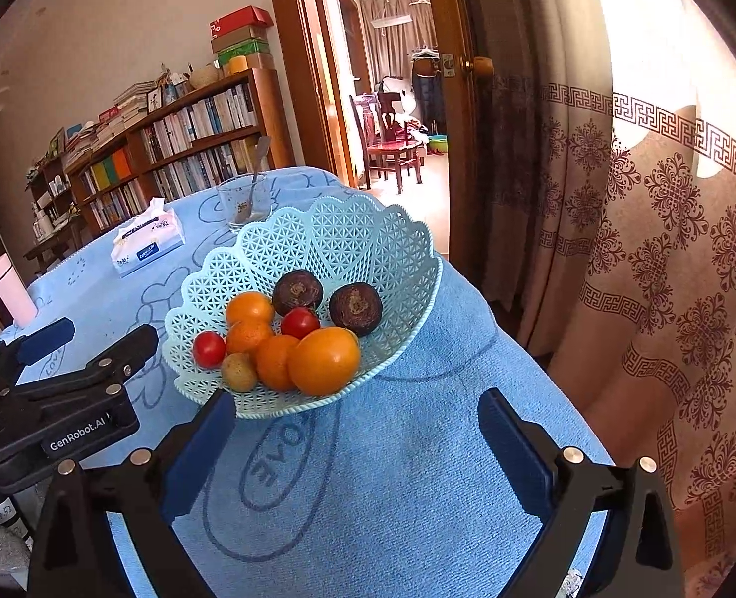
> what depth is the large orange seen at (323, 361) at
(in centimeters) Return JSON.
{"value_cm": 16.1}
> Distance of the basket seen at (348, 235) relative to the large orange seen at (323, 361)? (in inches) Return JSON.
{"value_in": 5.9}
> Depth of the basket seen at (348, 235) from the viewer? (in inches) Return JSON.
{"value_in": 10.9}
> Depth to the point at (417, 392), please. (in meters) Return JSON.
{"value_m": 0.179}
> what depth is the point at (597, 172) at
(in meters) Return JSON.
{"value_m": 0.548}
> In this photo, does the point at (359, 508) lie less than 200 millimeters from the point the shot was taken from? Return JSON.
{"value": true}
